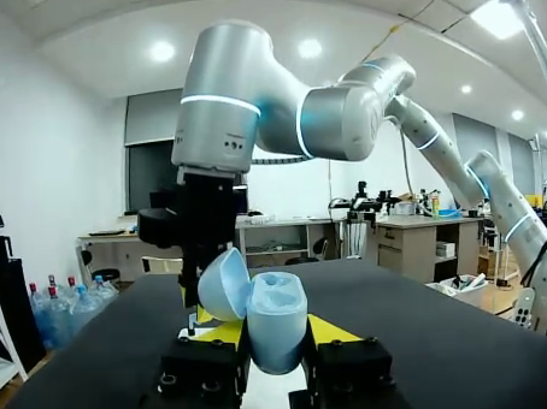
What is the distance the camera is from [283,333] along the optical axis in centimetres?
10.5

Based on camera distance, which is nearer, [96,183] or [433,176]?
[96,183]

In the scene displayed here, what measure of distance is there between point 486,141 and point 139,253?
18.954 ft

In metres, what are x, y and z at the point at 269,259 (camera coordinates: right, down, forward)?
(-0.045, 0.576, 2.633)

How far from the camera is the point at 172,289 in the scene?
1.815 ft

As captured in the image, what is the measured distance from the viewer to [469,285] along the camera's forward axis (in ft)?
4.541

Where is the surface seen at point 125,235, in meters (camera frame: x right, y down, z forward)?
(-1.425, 0.275, 2.144)

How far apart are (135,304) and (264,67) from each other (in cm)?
49.0

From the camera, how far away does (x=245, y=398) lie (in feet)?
0.617

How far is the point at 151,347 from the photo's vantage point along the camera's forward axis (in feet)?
0.942

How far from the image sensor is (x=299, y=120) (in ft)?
0.976

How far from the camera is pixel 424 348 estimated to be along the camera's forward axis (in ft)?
0.795

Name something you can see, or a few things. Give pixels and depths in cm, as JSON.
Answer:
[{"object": "earbud case", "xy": [272, 316], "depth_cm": 10.5}]

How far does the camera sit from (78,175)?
214.7 cm

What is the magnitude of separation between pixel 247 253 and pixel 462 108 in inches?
156.07

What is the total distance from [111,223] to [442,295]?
3.316m

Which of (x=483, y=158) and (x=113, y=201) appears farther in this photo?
(x=113, y=201)

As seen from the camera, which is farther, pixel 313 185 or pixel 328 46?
pixel 313 185
